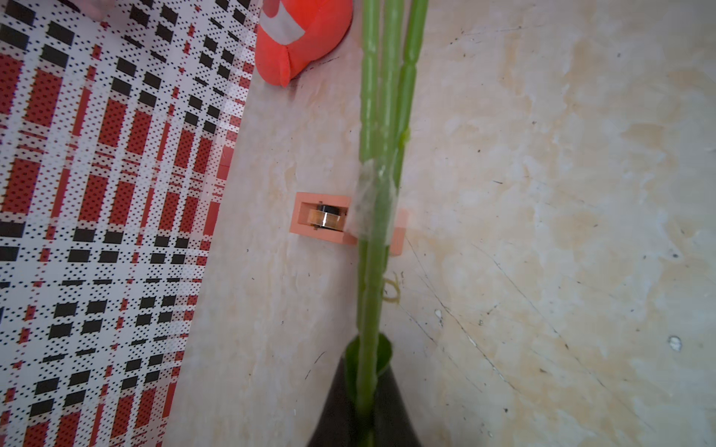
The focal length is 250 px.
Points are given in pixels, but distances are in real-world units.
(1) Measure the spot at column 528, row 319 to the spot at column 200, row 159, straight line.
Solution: 58.1cm or so.
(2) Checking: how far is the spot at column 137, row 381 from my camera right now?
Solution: 47.8cm, roughly.
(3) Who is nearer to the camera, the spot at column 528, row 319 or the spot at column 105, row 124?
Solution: I'd say the spot at column 528, row 319.
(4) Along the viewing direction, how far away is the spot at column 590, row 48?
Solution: 19.2cm.
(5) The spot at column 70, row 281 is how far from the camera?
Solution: Maybe 38.7cm.
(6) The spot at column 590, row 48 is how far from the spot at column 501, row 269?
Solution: ~17.3cm
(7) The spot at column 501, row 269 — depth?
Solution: 20.4cm or so.
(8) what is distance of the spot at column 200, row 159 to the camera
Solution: Depth: 50.7cm.
